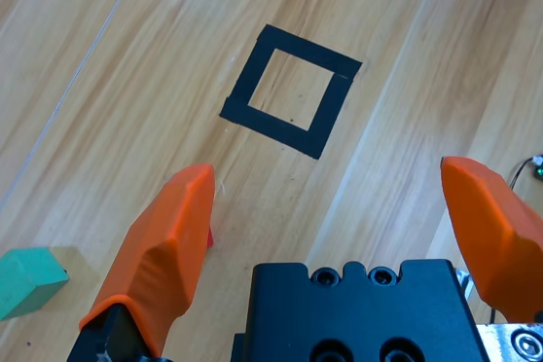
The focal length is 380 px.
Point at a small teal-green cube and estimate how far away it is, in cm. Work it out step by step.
Position in the image: (28, 279)
Opposite edges: (31, 247), (31, 311)
Size in the image = 311 - 247 = 64 px
Real size: about 5.5 cm
Distance from the camera = focal length * real size / size in the image = 380 * 5.5 / 64 = 32.7 cm
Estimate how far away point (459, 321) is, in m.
0.067
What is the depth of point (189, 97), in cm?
36.8
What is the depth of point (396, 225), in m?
0.333
